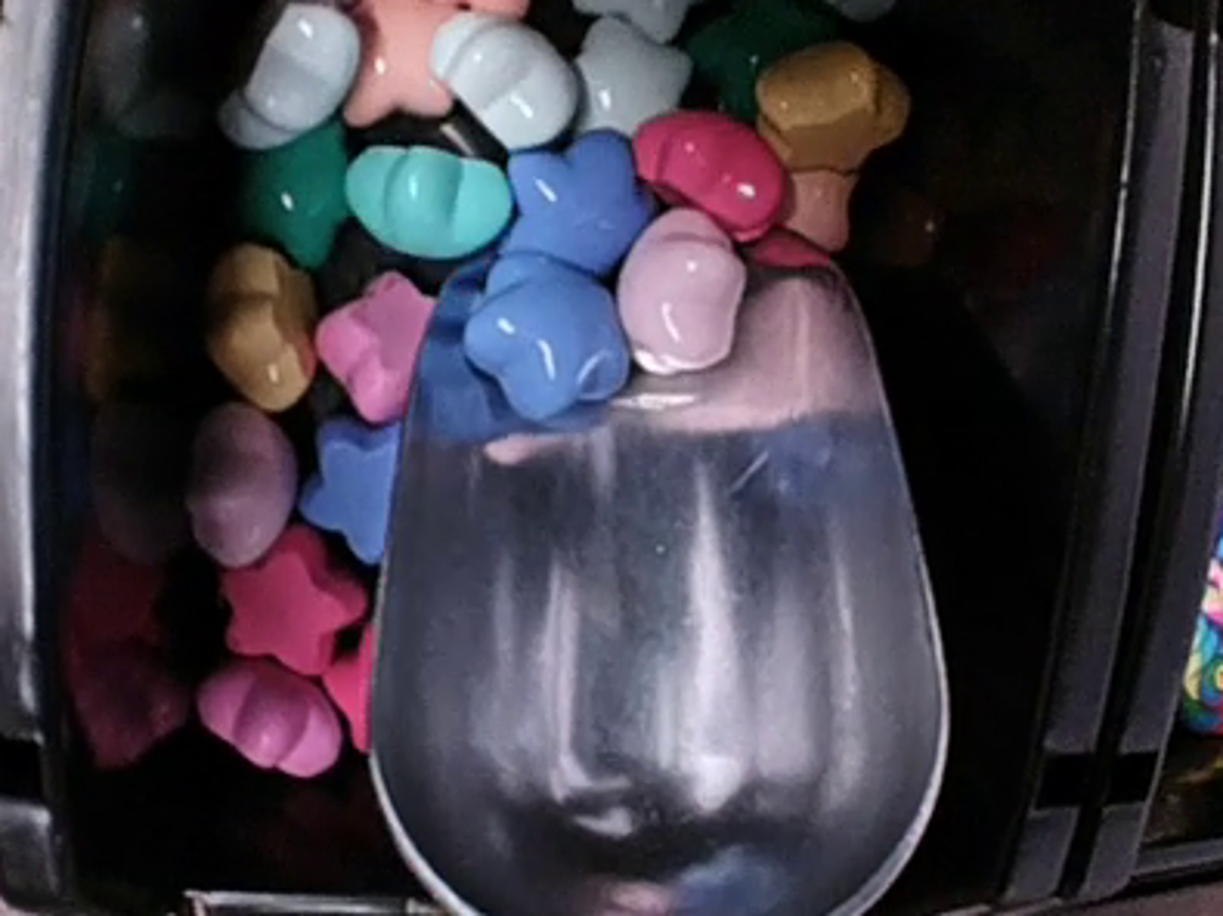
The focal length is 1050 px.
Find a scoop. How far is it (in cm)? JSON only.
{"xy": [664, 694], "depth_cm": 10.5}
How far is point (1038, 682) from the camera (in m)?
0.112
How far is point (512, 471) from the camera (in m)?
0.122
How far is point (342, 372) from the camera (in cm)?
14.4
